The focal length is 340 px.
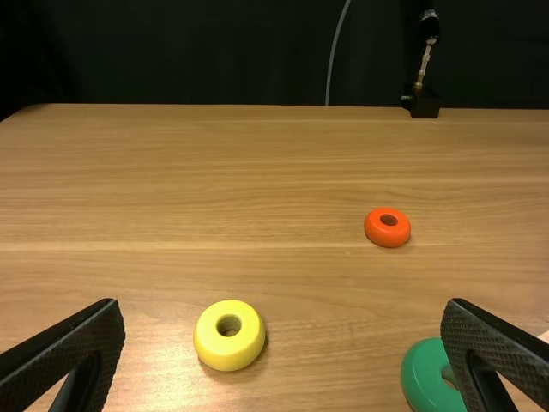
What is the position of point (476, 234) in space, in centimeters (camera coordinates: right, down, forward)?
(20.1, 3.1, 33.5)

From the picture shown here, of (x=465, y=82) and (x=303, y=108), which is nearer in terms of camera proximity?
(x=303, y=108)

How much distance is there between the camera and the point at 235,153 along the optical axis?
1.490ft

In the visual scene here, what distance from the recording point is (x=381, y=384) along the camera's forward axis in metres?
0.217

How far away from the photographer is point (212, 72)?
0.644 metres

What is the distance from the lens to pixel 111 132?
498 millimetres

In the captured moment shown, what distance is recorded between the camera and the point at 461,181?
16.20 inches

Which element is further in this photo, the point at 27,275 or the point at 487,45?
the point at 487,45

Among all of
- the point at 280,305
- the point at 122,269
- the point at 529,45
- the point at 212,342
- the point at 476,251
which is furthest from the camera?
the point at 529,45

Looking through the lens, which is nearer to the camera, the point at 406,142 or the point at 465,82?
the point at 406,142

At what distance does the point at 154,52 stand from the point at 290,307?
0.565 metres

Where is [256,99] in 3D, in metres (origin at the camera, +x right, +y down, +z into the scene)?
(-0.041, -0.211, 0.674)

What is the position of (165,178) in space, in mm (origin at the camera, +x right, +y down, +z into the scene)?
(-135, -32, 404)

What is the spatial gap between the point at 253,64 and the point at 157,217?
0.411 metres

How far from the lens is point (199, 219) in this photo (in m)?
0.345

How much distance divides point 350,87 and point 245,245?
1.548ft

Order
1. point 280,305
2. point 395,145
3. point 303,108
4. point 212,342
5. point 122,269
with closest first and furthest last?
point 212,342, point 280,305, point 122,269, point 395,145, point 303,108

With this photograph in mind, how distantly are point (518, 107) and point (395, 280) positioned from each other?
640mm

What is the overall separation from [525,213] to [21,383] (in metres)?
0.441

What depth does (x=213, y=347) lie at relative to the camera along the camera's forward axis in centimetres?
21.4

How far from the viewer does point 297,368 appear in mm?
224

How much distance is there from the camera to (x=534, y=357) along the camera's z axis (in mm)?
59

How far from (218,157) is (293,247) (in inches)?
7.47
